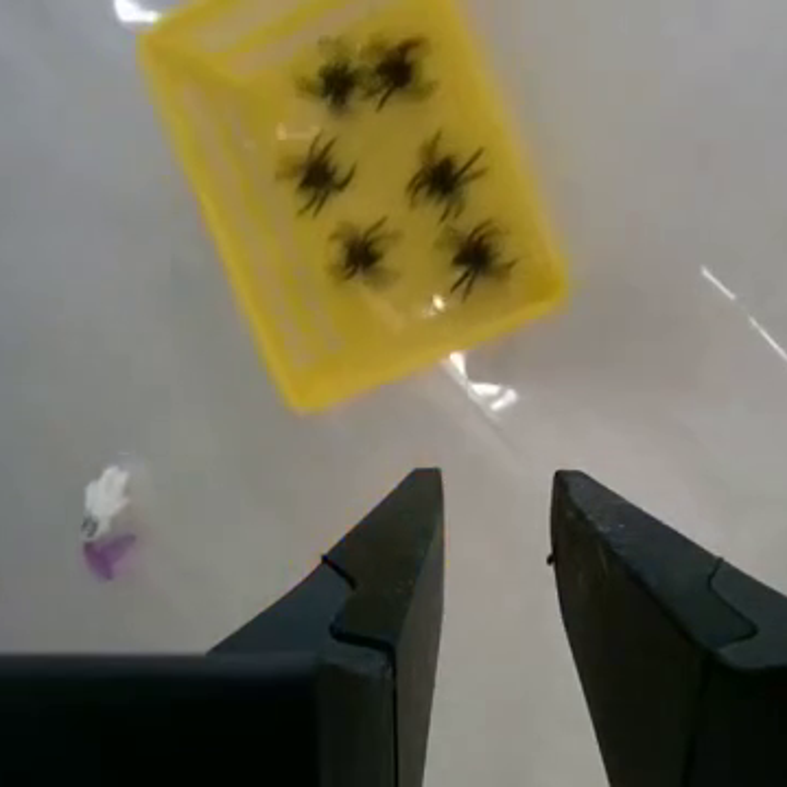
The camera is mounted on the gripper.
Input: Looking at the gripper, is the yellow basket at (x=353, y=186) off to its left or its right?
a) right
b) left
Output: b)
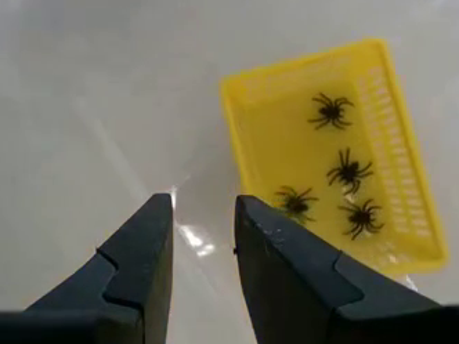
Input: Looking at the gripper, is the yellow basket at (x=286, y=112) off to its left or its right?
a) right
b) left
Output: a)
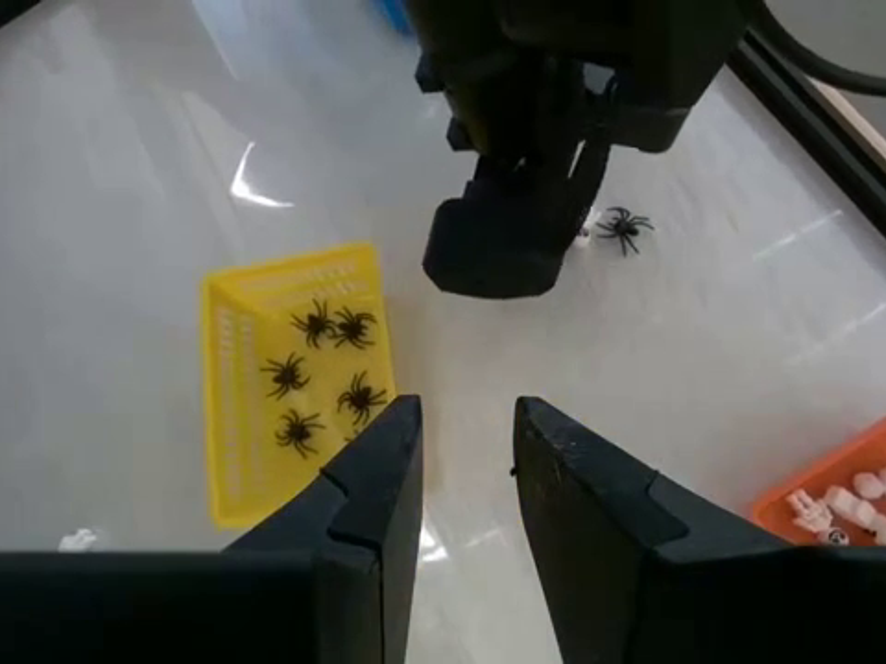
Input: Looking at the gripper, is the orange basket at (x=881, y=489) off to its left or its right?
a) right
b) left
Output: a)
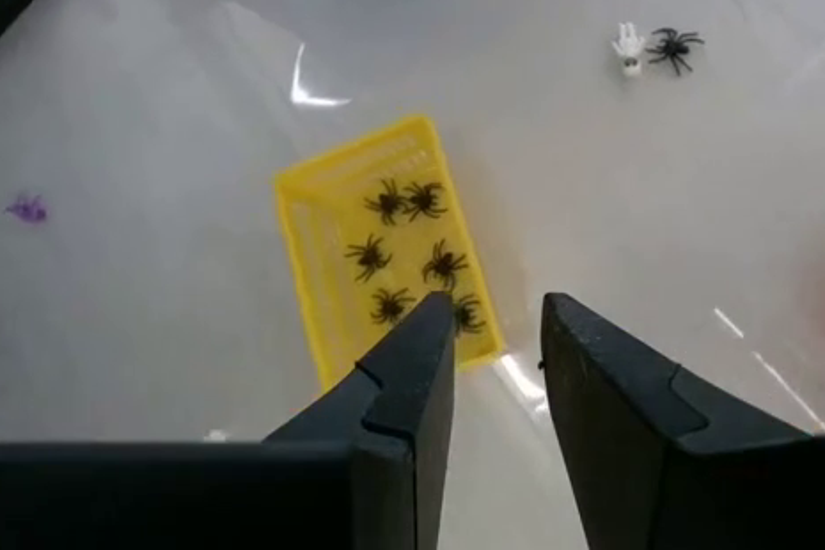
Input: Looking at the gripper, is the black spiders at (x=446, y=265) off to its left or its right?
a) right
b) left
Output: b)
